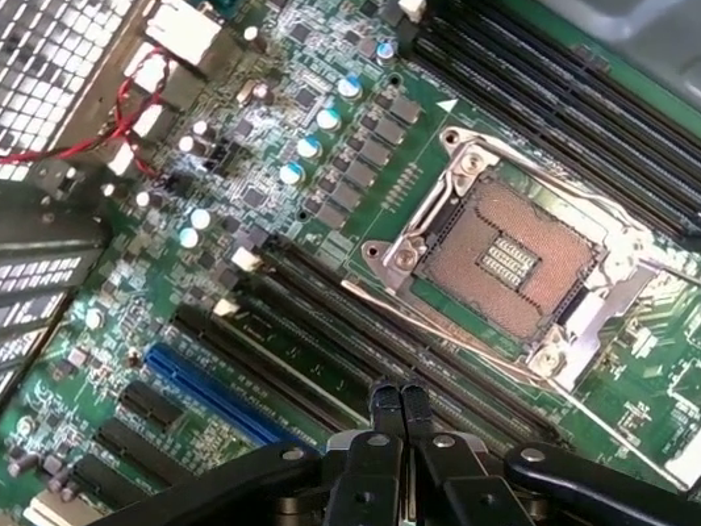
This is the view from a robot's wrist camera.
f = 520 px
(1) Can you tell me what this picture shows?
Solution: A black gripper is poised over a green computer motherboard with an empty processor socket, long black slots, one blue slot and a red wire off to the left.
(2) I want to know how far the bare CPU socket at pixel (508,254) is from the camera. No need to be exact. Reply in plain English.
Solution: The camera is 21 centimeters from the bare CPU socket at pixel (508,254).
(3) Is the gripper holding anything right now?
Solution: No, its fingers are closed together with nothing visible between them.
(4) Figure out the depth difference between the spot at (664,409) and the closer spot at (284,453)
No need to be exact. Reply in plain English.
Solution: Roughly 10 centimeters.
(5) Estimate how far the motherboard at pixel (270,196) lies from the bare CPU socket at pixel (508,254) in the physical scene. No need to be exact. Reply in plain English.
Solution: Around 10 centimeters.
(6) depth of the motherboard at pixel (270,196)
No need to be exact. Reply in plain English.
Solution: 22 centimeters from the camera.
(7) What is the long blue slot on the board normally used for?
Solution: It is normally used for plugging in an expansion card, such as a graphics card.
